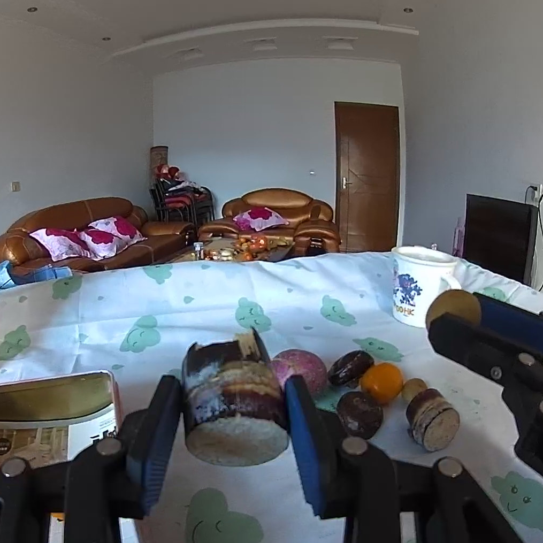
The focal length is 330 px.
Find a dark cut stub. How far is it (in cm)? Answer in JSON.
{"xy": [234, 407], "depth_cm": 9.9}
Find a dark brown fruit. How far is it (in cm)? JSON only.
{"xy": [361, 414], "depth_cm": 21.9}
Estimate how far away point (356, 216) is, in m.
4.033
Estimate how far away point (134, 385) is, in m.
0.296
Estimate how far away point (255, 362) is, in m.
0.115
